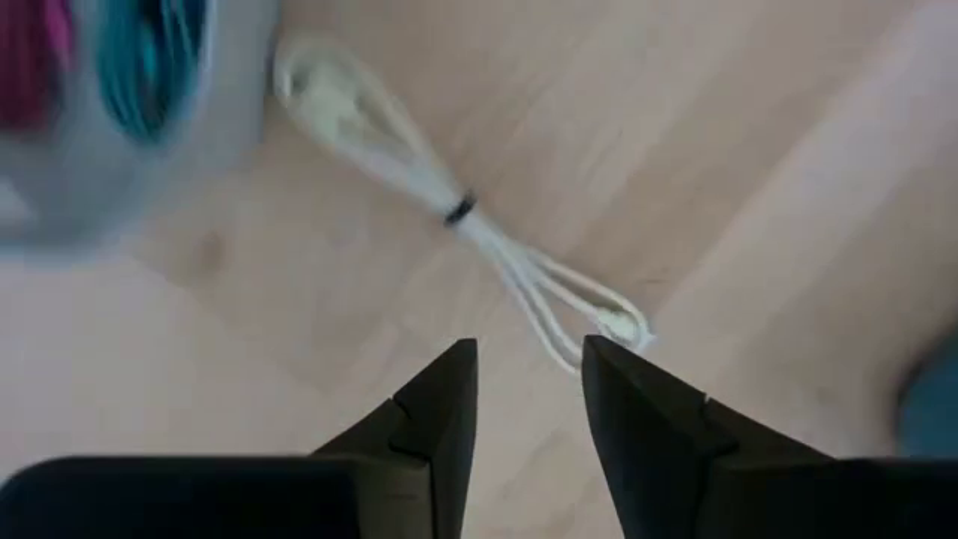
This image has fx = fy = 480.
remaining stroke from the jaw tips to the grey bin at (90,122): 0.075 meters
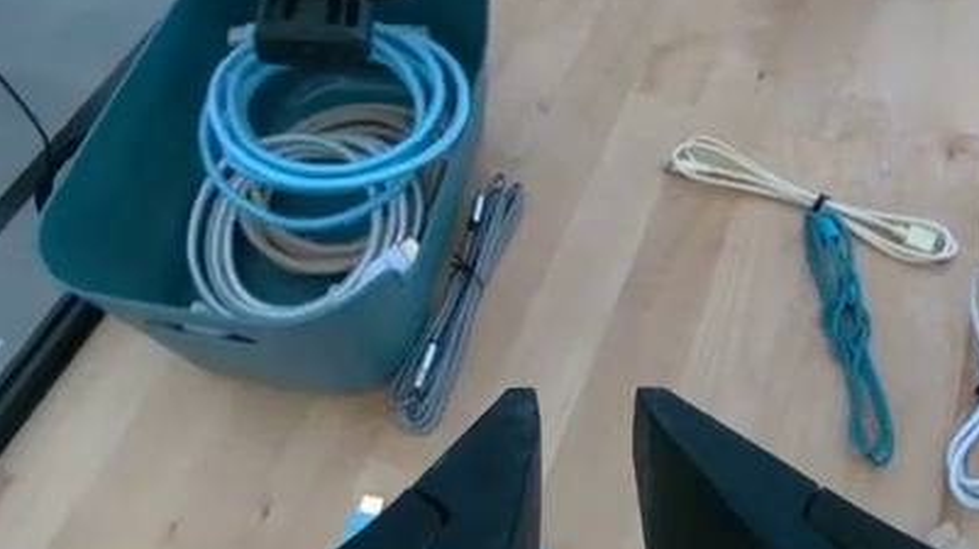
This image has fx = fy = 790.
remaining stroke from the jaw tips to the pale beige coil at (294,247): 0.352 meters
